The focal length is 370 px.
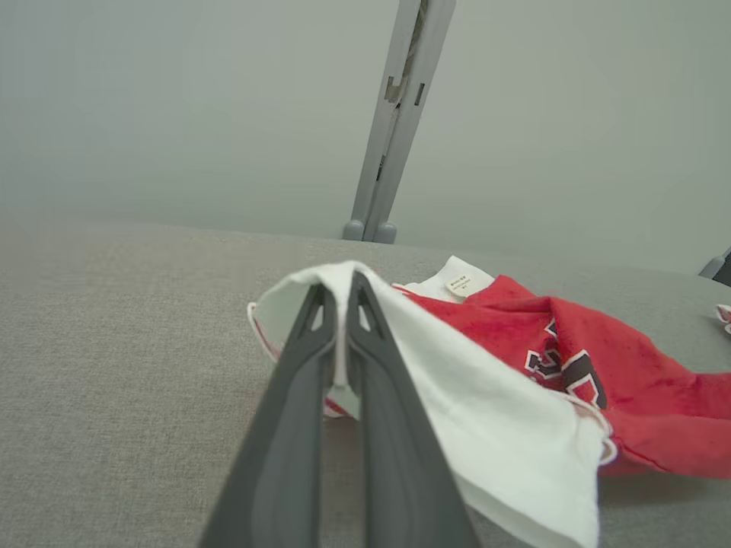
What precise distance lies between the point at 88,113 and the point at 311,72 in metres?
0.345

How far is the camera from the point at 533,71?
0.615m

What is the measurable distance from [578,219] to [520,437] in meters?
0.834

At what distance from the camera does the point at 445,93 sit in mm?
608

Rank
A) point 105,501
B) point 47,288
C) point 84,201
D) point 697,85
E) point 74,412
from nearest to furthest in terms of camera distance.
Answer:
point 105,501, point 74,412, point 47,288, point 84,201, point 697,85

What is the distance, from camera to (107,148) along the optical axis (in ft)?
1.770

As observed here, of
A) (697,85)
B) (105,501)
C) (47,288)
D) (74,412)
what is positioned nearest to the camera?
(105,501)

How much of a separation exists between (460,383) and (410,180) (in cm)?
60.8

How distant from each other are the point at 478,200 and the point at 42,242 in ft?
2.303

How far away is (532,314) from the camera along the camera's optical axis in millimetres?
274

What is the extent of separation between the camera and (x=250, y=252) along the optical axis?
363mm

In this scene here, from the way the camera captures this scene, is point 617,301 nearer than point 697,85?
Yes

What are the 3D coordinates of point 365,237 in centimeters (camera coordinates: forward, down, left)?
(76.1, -7.7, 0.0)

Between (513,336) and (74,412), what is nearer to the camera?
(74,412)

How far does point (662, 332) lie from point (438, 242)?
44.2 centimetres

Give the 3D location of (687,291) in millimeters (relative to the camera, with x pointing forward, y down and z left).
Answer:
(531, 23, -439)

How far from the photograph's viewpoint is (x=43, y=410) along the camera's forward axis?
198mm

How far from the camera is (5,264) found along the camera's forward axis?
27.8 centimetres

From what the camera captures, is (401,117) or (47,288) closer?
(47,288)

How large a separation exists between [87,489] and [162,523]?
0.044m

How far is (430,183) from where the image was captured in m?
0.710

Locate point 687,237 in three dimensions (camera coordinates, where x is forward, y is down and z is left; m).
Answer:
(0.952, -0.091, -0.789)

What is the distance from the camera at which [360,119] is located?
1.986 feet
